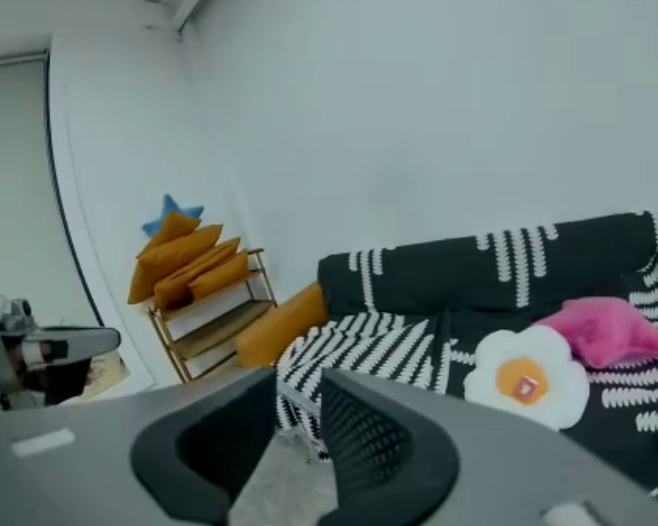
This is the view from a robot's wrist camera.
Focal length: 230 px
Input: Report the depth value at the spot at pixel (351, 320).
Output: 112.4 cm
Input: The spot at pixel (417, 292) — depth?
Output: 99.8 cm
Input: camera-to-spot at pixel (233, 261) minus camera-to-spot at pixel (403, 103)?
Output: 33.1 cm
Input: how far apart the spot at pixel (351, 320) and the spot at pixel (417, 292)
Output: 33.3 cm
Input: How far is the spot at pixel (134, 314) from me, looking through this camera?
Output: 102.1 cm
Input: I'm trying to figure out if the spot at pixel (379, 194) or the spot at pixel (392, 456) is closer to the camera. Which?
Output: the spot at pixel (392, 456)
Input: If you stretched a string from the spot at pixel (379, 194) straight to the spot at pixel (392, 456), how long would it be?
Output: 106.3 cm
